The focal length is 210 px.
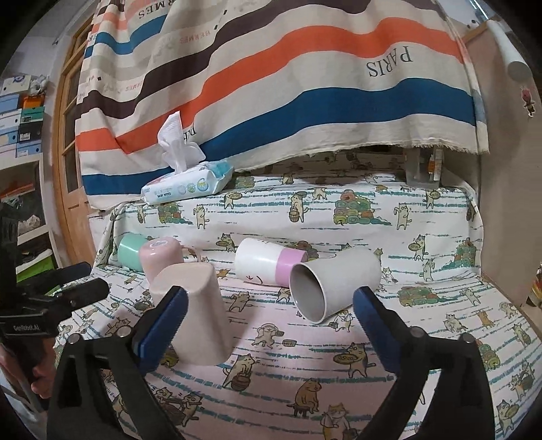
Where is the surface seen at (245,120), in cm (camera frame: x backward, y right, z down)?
(-39.7, -5.3, -22.8)

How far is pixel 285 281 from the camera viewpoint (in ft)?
1.03

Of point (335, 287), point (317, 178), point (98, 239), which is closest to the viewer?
point (335, 287)

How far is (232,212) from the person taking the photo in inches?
15.58

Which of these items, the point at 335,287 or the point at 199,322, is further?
the point at 335,287

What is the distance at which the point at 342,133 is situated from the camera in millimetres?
304

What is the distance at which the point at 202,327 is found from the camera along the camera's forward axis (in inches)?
6.96

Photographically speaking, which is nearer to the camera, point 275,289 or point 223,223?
point 275,289

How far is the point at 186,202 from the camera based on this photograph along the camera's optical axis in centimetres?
42.6

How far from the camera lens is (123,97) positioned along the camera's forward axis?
1.360 ft

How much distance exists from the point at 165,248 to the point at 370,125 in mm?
431

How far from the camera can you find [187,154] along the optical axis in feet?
1.42

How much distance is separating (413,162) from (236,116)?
14.58 inches

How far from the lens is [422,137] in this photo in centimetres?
24.1

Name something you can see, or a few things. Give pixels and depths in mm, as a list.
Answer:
- grey cup (334,284): 224 mm

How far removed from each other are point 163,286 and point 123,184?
47.5 centimetres

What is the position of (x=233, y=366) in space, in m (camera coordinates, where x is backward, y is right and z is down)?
(-0.190, -0.042, 0.151)

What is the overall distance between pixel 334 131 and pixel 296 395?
35.9cm
